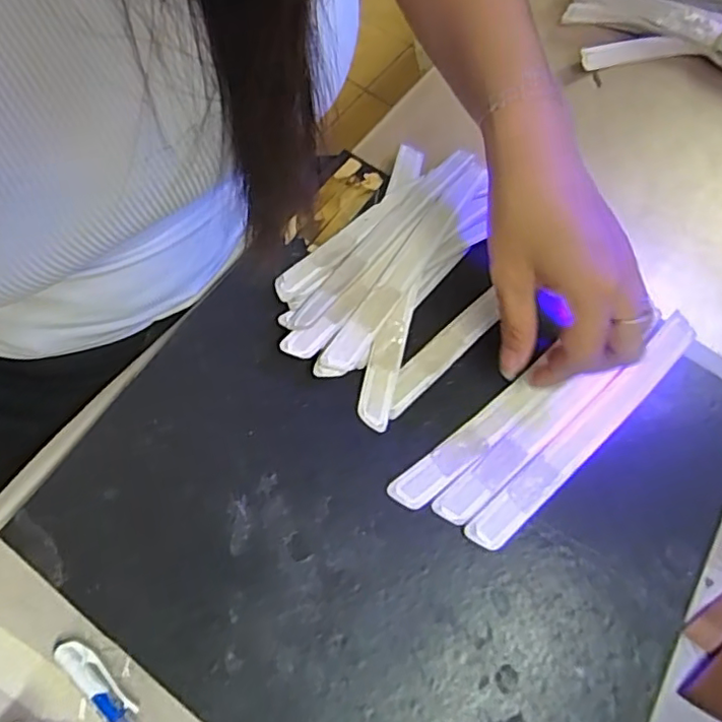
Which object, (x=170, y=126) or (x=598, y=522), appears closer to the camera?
(x=170, y=126)

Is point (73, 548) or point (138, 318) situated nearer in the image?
point (73, 548)

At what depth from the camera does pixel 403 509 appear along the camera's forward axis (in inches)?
13.29

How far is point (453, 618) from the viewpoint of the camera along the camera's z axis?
0.327 meters

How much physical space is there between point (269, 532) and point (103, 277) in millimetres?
162

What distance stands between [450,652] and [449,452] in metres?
0.093

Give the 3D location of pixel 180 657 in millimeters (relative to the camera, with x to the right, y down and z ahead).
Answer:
(-86, 136, 305)

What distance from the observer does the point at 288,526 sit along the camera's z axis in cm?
32.9

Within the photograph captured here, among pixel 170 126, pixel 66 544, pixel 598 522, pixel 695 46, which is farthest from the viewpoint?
pixel 695 46

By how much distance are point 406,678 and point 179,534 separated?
129 mm

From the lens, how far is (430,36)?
35.7 centimetres

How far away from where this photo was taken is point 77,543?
0.313 meters

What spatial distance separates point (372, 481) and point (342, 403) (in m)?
0.045

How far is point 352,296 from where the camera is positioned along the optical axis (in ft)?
1.152

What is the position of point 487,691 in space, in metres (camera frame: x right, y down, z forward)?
(0.058, 0.151, 0.318)

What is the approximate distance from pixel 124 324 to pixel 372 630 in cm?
21.8

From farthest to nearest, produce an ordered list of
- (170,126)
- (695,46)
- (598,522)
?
1. (695,46)
2. (598,522)
3. (170,126)

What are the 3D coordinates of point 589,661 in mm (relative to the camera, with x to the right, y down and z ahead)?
(108, 140, 327)

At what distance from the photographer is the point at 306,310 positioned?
0.350 m

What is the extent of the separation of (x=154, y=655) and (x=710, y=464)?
0.310 metres

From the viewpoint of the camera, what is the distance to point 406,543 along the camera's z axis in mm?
334

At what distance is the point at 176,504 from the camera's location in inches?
12.79

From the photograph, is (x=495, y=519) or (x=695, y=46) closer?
(x=495, y=519)
